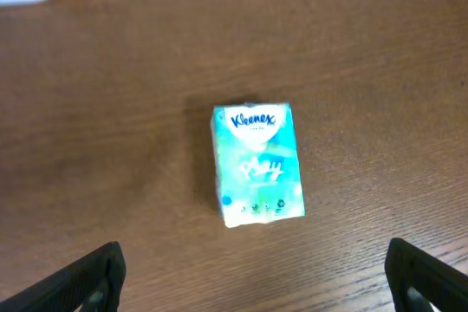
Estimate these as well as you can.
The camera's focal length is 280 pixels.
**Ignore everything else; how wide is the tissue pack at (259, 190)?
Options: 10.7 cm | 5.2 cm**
5.2 cm

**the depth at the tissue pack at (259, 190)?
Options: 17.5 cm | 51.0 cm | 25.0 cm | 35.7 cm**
17.5 cm

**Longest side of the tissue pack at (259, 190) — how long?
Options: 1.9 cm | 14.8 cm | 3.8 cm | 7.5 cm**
7.5 cm

